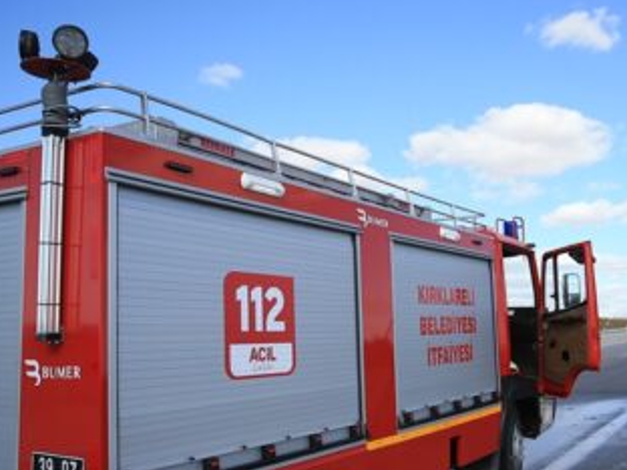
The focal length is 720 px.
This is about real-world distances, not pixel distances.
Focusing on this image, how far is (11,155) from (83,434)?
1477 millimetres

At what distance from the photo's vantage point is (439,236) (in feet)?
20.4

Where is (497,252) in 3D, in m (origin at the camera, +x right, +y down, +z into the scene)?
(1.96, 0.18, 7.40)

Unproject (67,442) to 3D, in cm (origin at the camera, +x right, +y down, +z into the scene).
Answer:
(-106, 93, 338)

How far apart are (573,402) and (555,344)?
21.0 ft

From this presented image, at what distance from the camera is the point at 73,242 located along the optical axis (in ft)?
11.4

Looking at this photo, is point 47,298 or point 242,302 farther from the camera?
point 242,302

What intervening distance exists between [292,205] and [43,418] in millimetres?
1773

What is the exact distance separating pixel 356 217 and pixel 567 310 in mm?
3777

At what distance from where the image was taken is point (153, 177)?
12.1 ft

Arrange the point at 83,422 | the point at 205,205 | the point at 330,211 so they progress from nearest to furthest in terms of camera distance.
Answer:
the point at 83,422 → the point at 205,205 → the point at 330,211

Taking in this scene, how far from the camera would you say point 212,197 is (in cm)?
398

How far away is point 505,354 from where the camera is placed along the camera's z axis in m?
7.16

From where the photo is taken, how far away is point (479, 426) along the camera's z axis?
637 cm

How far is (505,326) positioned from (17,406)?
4.87m

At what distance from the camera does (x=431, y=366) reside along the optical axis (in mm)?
5806

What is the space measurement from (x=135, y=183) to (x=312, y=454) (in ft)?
6.17

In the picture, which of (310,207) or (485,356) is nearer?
(310,207)

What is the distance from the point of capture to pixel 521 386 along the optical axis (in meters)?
7.40

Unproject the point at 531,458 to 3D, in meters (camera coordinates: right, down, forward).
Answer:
(2.66, 2.74, 8.32)

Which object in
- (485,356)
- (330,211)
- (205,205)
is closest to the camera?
(205,205)

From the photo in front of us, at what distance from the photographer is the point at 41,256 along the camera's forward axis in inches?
136

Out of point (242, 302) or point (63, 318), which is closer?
point (63, 318)
